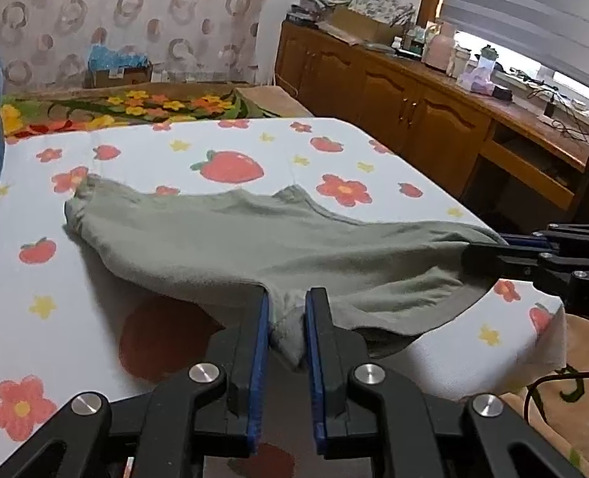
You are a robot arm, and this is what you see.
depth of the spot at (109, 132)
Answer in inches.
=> 16.9 inches
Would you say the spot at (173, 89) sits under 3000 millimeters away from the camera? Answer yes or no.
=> yes
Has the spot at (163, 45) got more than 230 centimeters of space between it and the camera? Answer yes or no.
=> no
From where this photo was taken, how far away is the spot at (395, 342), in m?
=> 0.157 meters
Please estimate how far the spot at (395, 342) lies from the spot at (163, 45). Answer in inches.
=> 81.3 inches
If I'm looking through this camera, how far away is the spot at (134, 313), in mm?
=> 239 millimeters
